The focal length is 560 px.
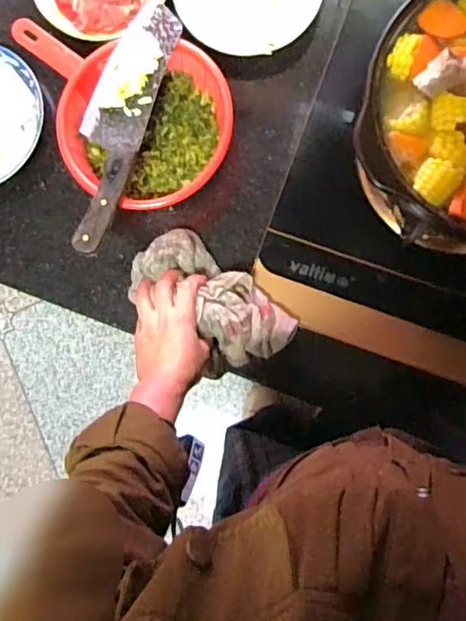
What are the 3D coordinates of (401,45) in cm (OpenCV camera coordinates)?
(14.8, -23.4, 49.7)

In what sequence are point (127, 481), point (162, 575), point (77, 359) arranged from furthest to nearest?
1. point (77, 359)
2. point (127, 481)
3. point (162, 575)

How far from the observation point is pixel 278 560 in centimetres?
26.5

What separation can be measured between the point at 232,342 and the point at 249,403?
0.786 meters

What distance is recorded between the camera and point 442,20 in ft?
1.640

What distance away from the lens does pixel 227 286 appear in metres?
0.614

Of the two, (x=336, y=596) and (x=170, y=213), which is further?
(x=170, y=213)

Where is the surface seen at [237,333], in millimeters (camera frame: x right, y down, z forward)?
(4, 24, 607)

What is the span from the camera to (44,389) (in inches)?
54.55

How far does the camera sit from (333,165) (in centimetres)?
67.0

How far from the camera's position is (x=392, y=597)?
262mm

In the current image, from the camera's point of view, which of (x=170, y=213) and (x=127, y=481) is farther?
(x=170, y=213)

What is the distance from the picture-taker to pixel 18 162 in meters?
0.655

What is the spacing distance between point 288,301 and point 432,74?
10.89 inches

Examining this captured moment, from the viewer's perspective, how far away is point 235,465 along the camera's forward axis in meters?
0.838

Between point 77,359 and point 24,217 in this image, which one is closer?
point 24,217

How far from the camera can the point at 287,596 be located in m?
0.247

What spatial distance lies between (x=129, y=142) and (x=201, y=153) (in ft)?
0.292

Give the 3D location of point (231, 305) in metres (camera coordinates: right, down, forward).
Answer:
(-0.002, -0.005, 0.605)

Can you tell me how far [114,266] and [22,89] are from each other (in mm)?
239

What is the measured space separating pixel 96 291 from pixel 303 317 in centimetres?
24.9

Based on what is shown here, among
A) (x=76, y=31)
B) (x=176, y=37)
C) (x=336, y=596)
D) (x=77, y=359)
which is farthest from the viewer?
(x=77, y=359)

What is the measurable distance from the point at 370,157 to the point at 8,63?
17.71 inches
